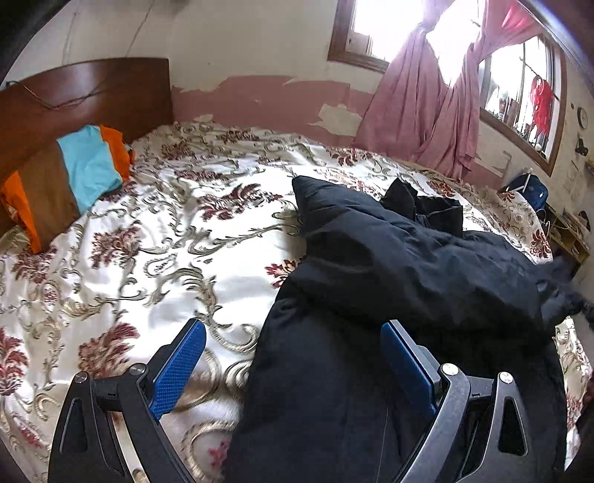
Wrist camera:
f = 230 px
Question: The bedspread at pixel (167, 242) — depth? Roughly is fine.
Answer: The bedspread at pixel (167, 242) sits 38cm from the camera.

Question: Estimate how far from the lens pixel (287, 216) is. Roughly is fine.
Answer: The scene depth at pixel (287, 216) is 34cm.

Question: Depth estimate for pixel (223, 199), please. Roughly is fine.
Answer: As far as I can tell, pixel (223, 199) is 45cm from the camera.

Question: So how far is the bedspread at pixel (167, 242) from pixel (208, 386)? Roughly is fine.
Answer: The Euclidean distance from the bedspread at pixel (167, 242) to pixel (208, 386) measures 32cm.

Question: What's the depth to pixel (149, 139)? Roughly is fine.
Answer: The range from the camera to pixel (149, 139) is 78cm.

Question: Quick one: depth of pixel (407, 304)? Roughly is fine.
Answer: As far as I can tell, pixel (407, 304) is 16cm from the camera.

